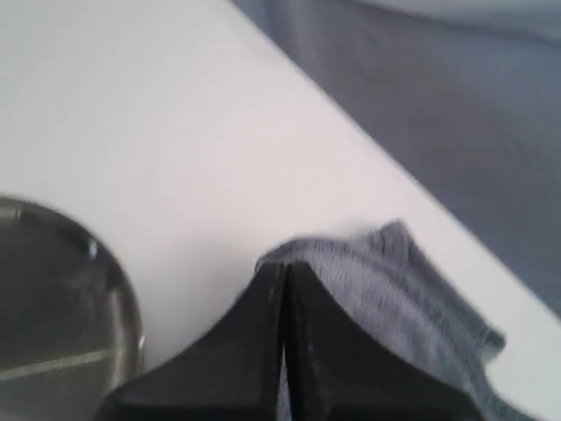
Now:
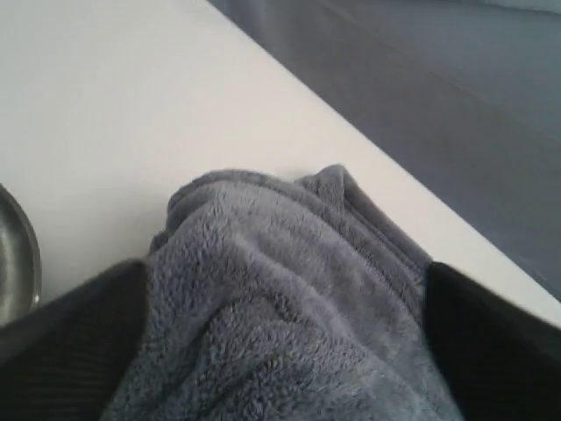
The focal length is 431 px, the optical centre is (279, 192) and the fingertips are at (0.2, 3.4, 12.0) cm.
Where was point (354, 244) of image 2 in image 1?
[429, 314]
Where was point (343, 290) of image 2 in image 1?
[420, 362]
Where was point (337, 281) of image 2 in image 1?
[416, 353]
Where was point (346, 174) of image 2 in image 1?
[407, 234]
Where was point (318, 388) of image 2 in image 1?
out of view
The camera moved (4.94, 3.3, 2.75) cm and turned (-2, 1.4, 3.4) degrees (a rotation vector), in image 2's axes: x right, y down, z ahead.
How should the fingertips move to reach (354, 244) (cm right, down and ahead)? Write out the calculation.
In image 1: (429, 314)
Lens distortion: small
Corrected for the turn = (429, 314) rotated by (2, -1.4, -3.4) degrees = (422, 288)
Shift in x = 422 - 354 = 68 px
Pixels from centre = 422 - 279 = 143 px
Depth = (focal length · move right - pixels from centre · move ahead) / shift = (431 · 4.94 - 143 · 2.75) / 68 = (2129.14 - 393.25) / 68 = 1735.89 / 68 = 25.5 cm
Right of the camera = (x - centre x) · depth / focal length = (354 - 279) · 25.5 / 431 = 4.4 cm
Down from the camera = (y - centre y) · depth / focal length = (244 - 192) · 25.5 / 431 = 3.1 cm
From the fingertips = (right, down, depth) - fingertips = (4.4, 3.1, 25.5) - (0.2, 3.4, 12.0) = (4.2, -0.3, 13.5) cm
Is that point where the fingertips would close? no
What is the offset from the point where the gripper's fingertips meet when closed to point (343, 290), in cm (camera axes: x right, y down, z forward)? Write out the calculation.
In image 1: (420, 362)
Lens distortion: small
Corrected for the turn = (420, 362) rotated by (2, -1.4, -3.4) degrees = (416, 335)
Shift in x = 416 - 343 = 73 px
Pixels from centre = 416 - 279 = 137 px
Depth = (focal length · move right - pixels from centre · move ahead) / shift = (431 · 4.94 - 137 · 2.75) / 73 = (2129.14 - 376.75) / 73 = 1752.39 / 73 = 24.0 cm
Right of the camera = (x - centre x) · depth / focal length = (343 - 279) · 24.0 / 431 = 3.6 cm
Down from the camera = (y - centre y) · depth / focal length = (290 - 192) · 24.0 / 431 = 5.5 cm
From the fingertips = (right, down, depth) - fingertips = (3.6, 5.5, 24.0) - (0.2, 3.4, 12.0) = (3.4, 2.1, 12.0) cm
Is that point where the fingertips would close? no
